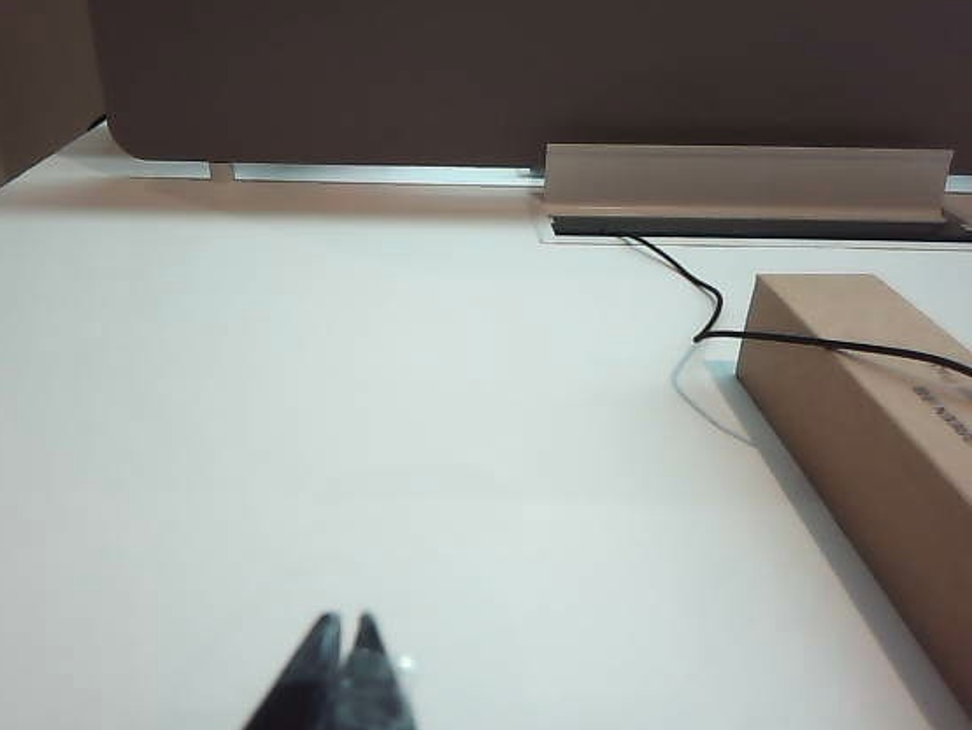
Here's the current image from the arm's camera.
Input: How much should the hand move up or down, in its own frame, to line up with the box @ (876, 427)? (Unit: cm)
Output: down by 11.7
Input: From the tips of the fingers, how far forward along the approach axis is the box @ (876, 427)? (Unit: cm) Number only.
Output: 20.5
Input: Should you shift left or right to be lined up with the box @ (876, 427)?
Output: right
